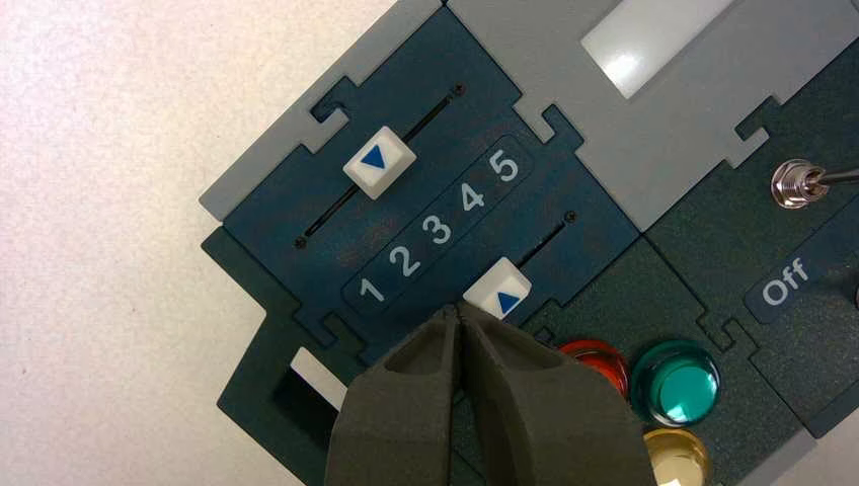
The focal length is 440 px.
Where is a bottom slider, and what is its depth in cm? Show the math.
Location: (497, 288)
Edges: (482, 275), (515, 308)
Size in pixels = √((515 − 482)² + (308 − 275)²) = 47 px
Physical size ≈ 1.5 cm
Distance from the camera = focal length × physical size ÷ size in pixels = 440 × 1.5 ÷ 47 = 14.0 cm
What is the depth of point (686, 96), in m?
0.14
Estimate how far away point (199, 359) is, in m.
0.24
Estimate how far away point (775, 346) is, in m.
0.16
